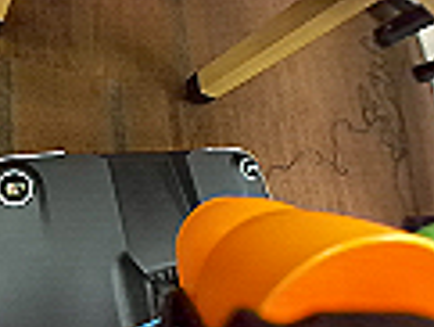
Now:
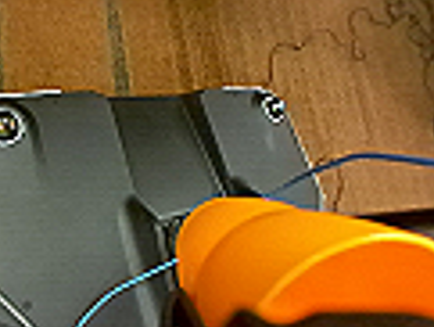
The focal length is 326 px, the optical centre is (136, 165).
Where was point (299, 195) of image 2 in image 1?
hidden
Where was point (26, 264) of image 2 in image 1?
[30, 318]
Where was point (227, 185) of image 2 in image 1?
hidden
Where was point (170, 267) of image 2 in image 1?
[157, 325]
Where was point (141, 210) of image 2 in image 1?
[133, 267]
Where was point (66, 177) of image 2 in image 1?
[68, 235]
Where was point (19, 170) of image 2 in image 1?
[27, 229]
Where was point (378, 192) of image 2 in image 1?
hidden
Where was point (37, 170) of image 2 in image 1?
[43, 229]
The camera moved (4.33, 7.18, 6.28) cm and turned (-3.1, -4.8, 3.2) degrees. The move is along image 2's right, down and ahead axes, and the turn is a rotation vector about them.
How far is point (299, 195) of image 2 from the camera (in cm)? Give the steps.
Match in image 1: hidden, so can't triangulate
Estimated depth ~ 67.8 cm
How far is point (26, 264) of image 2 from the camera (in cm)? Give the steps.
Match in image 1: (30, 318)
Lens distortion: small
Corrected for the turn = (30, 318) rotated by (3.1, 4.8, -3.2) degrees = (69, 299)
Shift in x = 69 - 26 = 43 px
Pixels from centre = 69 - 136 = -67 px
Depth = (focal length * move right - pixels from centre * move ahead) / shift = (326 * 4.33 - (-67) * 6.28) / 43 = (1411.58 - (-420.76)) / 43 = 1832.34 / 43 = 42.6 cm
